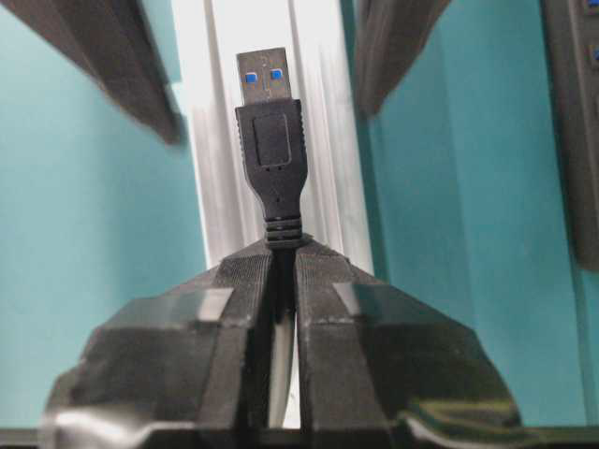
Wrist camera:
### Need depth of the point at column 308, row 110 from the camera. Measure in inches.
about 8.8 in

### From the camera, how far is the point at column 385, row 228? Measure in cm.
about 25.2 cm

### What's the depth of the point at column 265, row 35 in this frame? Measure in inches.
about 8.8 in

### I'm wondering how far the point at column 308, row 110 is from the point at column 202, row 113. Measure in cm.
about 3.8 cm

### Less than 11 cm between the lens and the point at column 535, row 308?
nope

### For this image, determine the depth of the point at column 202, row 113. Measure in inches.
about 8.7 in

